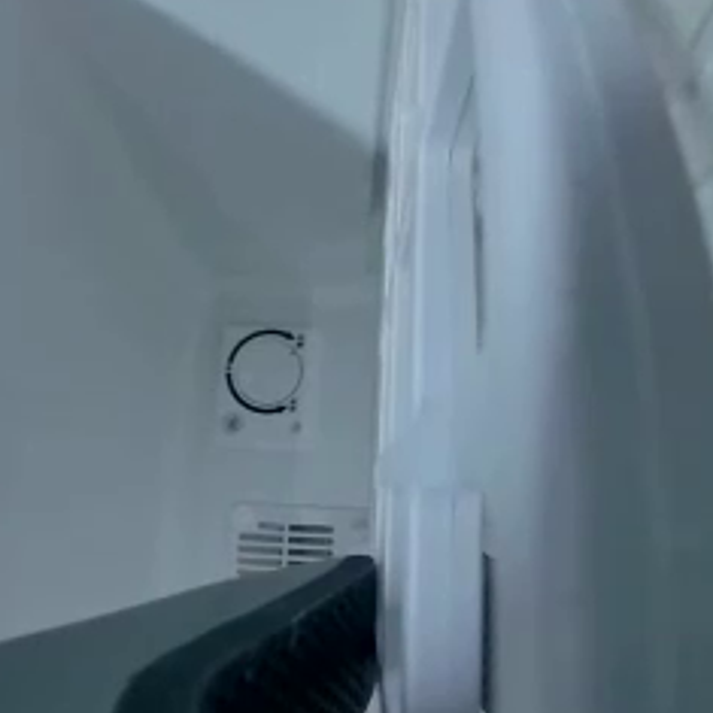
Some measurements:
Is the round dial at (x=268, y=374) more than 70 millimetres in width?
no
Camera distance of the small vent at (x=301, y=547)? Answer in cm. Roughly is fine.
Approximately 20 centimetres.
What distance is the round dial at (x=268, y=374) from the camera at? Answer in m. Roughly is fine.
0.21 metres or so.
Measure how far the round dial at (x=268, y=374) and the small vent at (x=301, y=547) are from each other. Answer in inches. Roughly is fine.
3 inches
